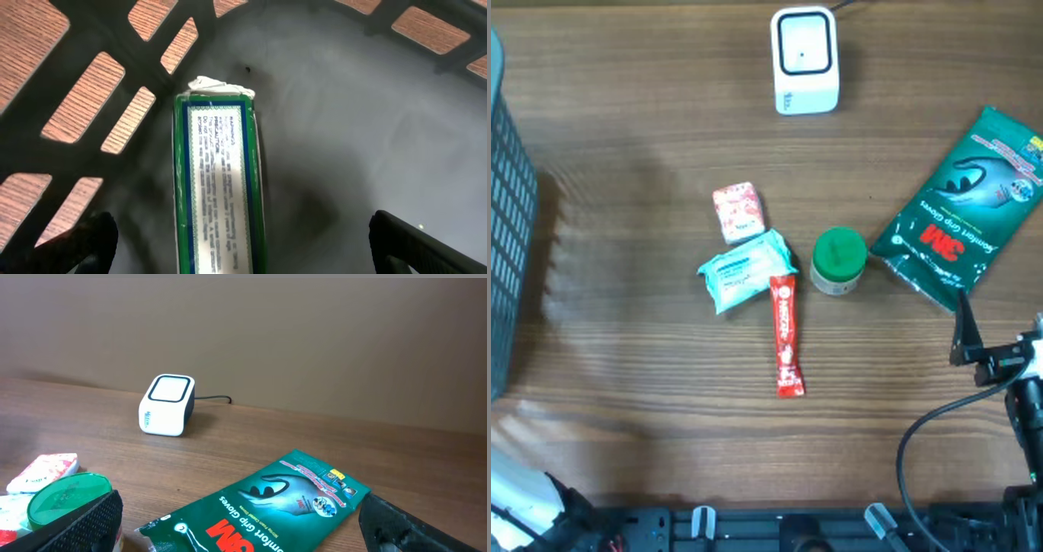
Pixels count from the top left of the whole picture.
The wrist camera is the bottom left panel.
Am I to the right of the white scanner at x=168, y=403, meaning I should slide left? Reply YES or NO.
YES.
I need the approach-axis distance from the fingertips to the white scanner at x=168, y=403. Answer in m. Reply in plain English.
The approach-axis offset between the TCP and the white scanner at x=168, y=403 is 0.364 m.
